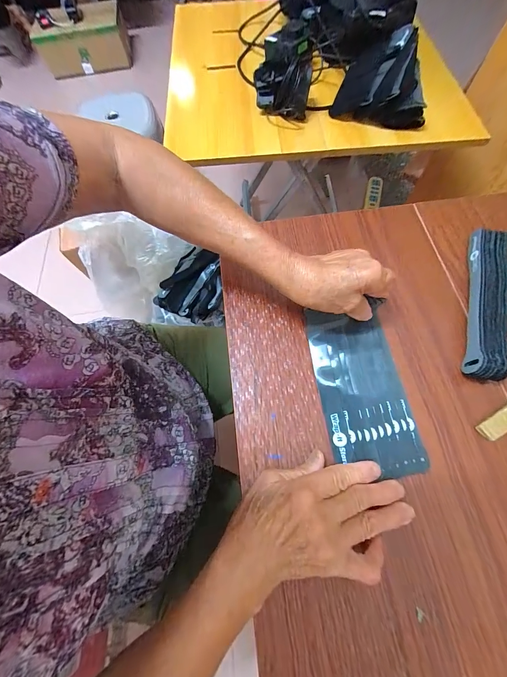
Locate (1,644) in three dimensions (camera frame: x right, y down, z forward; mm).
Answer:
(-129, 155, 157)

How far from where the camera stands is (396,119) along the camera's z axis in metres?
0.48

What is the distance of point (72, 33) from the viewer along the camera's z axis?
139.9cm

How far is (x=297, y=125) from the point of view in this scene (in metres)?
0.50

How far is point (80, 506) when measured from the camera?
20.8 centimetres

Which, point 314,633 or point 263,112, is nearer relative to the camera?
point 314,633

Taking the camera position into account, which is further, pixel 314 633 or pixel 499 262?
pixel 499 262

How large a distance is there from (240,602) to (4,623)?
0.14 metres

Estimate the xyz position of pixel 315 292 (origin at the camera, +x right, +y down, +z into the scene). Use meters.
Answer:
(0.058, -0.044, 0.253)

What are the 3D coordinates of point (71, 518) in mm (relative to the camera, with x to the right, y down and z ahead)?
(-124, 121, 202)

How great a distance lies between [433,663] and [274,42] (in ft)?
3.05

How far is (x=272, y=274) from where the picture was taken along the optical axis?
0.833 ft

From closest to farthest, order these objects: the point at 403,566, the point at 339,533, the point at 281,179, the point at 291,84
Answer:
1. the point at 339,533
2. the point at 403,566
3. the point at 291,84
4. the point at 281,179

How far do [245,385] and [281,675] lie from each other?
0.23m

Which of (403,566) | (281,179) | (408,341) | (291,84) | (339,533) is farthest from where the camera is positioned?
(281,179)

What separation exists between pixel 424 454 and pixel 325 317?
0.544ft

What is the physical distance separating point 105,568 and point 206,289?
0.56 meters

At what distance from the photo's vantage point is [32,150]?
0.18 metres

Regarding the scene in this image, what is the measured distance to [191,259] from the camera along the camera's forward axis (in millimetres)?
754

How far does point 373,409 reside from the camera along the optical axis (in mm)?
283

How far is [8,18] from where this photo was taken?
1.53 metres

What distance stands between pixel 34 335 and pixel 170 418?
6.46 inches

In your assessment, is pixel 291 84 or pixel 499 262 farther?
pixel 291 84
